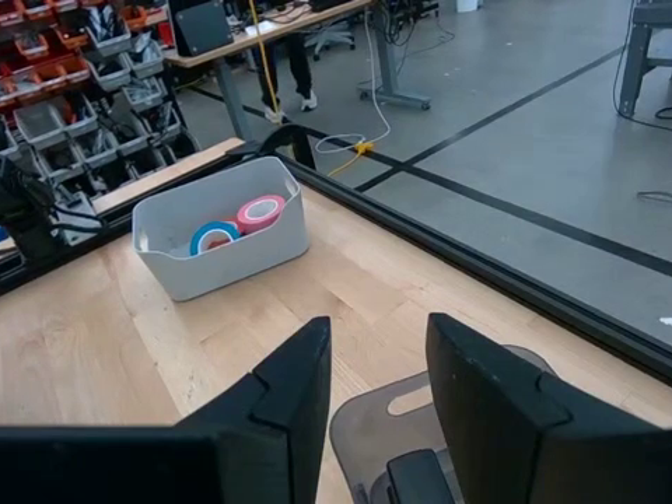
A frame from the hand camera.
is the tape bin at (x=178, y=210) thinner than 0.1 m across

no

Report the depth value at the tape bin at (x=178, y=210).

59.5 cm

